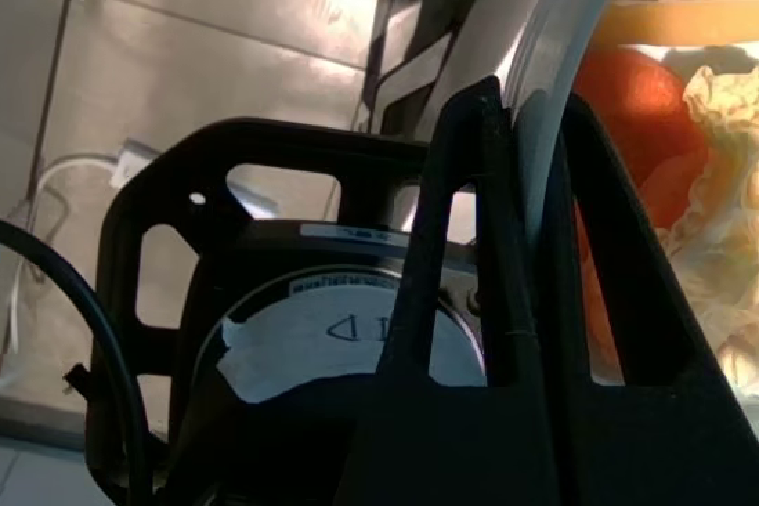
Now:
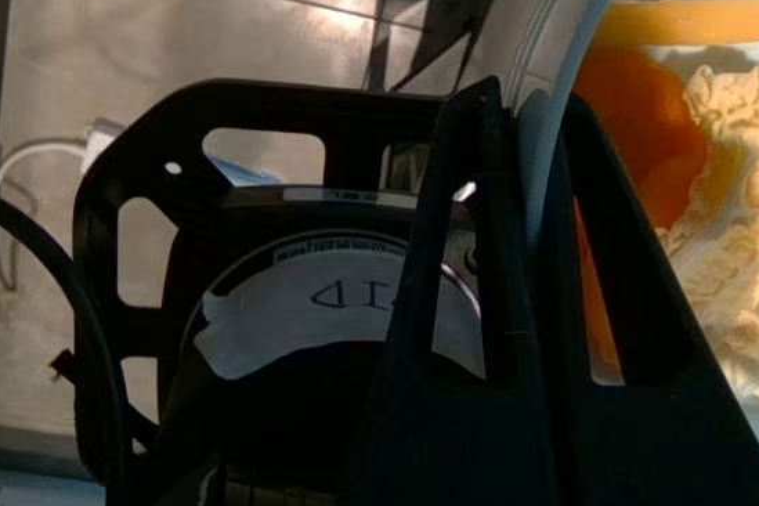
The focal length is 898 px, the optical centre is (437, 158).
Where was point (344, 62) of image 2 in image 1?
[338, 105]
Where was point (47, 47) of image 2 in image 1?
[89, 79]
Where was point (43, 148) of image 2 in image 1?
[79, 162]
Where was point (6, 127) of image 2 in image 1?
[49, 144]
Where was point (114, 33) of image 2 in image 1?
[147, 71]
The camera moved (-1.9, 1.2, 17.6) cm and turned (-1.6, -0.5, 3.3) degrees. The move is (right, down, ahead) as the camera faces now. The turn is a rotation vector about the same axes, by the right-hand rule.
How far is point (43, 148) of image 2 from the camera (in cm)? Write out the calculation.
Same point in image 1: (79, 162)
Lens distortion: small
Corrected for the turn = (79, 162) rotated by (1.6, 0.5, -3.3) degrees = (88, 157)
Shift in x = 88 - 43 = 45 px
Pixels from centre = 88 - 437 = -349 px
Depth = (focal length × move right - pixels from centre × move ahead) / shift = (898 × (-1.9) - (-349) × 17.6) / 45 = (-1706.2 - (-6142.4)) / 45 = 4436.2 / 45 = 98.6 cm
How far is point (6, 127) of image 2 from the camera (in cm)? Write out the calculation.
Same point in image 1: (49, 144)
Lens distortion: small
Corrected for the turn = (49, 144) rotated by (1.6, 0.5, -3.3) degrees = (57, 141)
Shift in x = 57 - 6 = 51 px
Pixels from centre = 57 - 437 = -380 px
Depth = (focal length × move right - pixels from centre × move ahead) / shift = (898 × (-1.9) - (-380) × 17.6) / 51 = (-1706.2 - (-6688)) / 51 = 4981.8 / 51 = 97.7 cm
